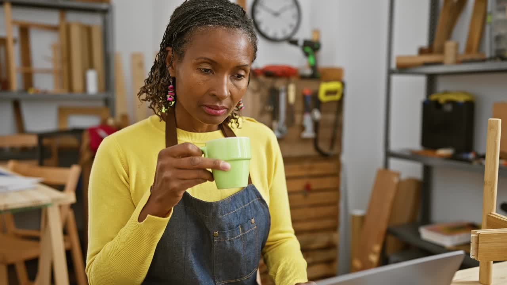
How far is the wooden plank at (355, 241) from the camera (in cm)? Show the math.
Edges: (357, 209), (357, 267)
Real size ~ 38.4 cm
Size in the image = 267 - 209 = 58 px
Focal length ~ 460 px
Depth = focal length * real size / size in the image = 460 * 38.4 / 58 = 304.6 cm
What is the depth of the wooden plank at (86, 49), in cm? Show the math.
Edges: (82, 25), (84, 73)
Real size ~ 37.5 cm
Size in the image = sqrt((84 - 82)**2 + (73 - 25)**2) = 48 px
Depth = focal length * real size / size in the image = 460 * 37.5 / 48 = 359.4 cm
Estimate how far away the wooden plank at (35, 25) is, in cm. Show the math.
Edges: (13, 23), (59, 28)
Real size ~ 35.2 cm
Size in the image = sqrt((59 - 13)**2 + (28 - 23)**2) = 46 px
Depth = focal length * real size / size in the image = 460 * 35.2 / 46 = 352.0 cm
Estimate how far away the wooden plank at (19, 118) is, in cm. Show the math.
Edges: (15, 99), (21, 133)
Real size ~ 26.6 cm
Size in the image = sqrt((21 - 15)**2 + (133 - 99)**2) = 35 px
Depth = focal length * real size / size in the image = 460 * 26.6 / 35 = 349.6 cm
